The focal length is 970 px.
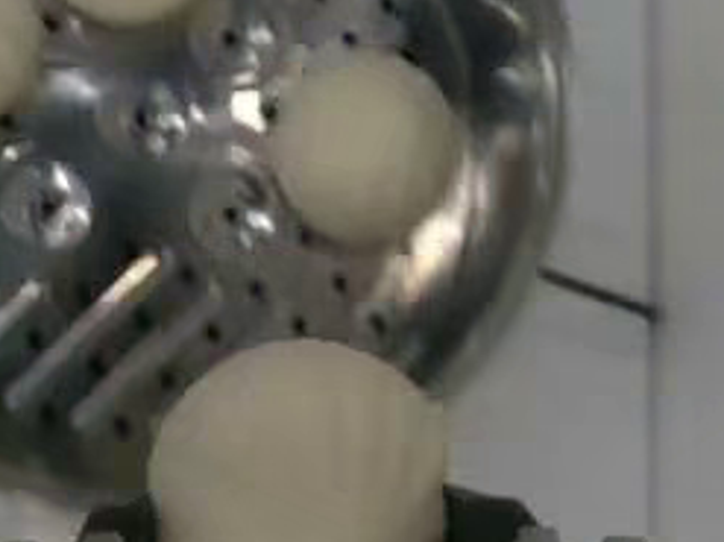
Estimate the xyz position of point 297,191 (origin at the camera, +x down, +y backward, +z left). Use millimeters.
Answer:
(-30, -366, 25)

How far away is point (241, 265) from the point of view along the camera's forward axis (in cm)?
37.8

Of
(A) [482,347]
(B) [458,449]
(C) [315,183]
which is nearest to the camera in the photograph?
(A) [482,347]

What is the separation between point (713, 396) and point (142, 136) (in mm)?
334

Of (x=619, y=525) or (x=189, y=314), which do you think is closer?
(x=189, y=314)

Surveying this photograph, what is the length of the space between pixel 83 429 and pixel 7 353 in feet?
0.13

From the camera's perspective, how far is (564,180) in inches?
13.56

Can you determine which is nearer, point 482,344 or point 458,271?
point 482,344

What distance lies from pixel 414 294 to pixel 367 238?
0.092 ft

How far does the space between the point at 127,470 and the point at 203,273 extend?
80mm

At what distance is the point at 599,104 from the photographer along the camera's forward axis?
609mm

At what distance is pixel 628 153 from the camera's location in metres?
0.61

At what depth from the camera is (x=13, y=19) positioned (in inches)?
12.98

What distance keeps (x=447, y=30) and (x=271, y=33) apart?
0.232ft

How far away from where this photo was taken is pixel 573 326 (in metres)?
0.57

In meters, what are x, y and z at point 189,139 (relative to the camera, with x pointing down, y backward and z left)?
(-0.052, -0.380, 0.069)

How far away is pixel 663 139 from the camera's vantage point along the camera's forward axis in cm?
60.5

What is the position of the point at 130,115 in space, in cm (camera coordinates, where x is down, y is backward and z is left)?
(-6.1, -37.4, 9.2)

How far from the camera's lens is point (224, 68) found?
38.8 cm

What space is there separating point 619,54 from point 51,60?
380 mm

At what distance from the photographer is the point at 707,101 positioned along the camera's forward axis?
0.57 metres

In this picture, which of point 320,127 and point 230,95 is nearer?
point 320,127

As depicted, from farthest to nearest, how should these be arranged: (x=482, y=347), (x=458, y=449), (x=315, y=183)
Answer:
(x=458, y=449), (x=315, y=183), (x=482, y=347)
